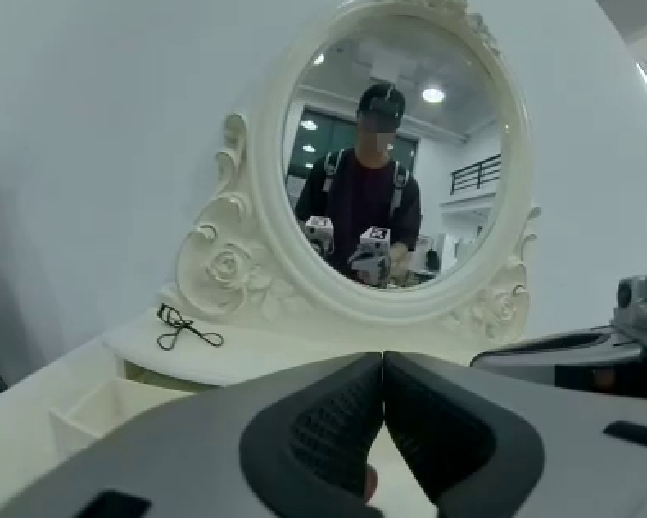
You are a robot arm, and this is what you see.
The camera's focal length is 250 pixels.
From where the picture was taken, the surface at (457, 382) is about 0.069 m away.
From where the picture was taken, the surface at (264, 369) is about 0.308 m away.
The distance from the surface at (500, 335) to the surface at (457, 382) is 0.489 m.
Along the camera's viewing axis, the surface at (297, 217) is 0.393 m out.
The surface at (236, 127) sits 0.356 m from the camera.
